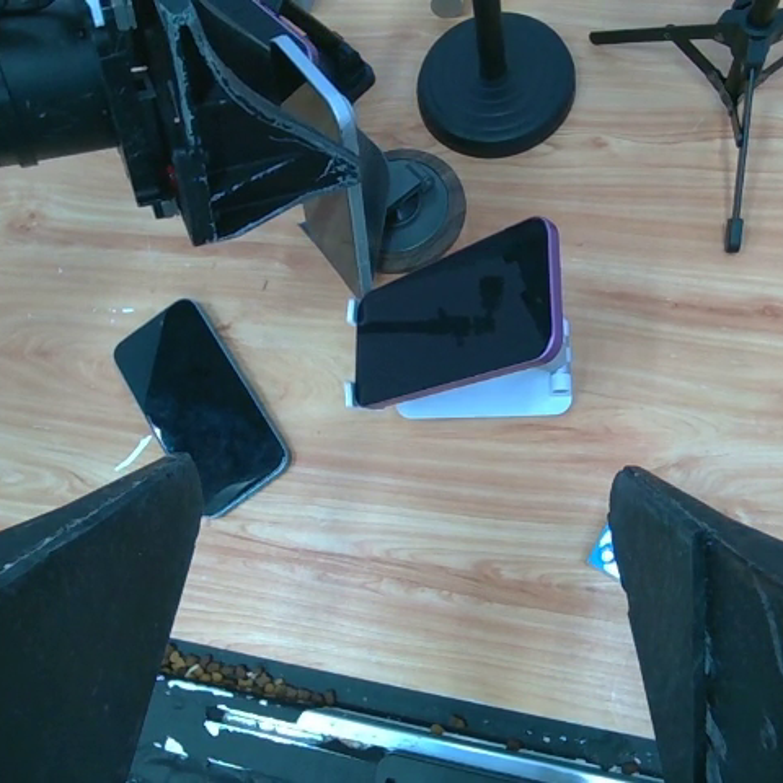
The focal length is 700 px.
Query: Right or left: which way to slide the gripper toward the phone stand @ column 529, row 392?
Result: right
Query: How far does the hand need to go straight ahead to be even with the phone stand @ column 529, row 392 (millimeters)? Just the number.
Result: 191
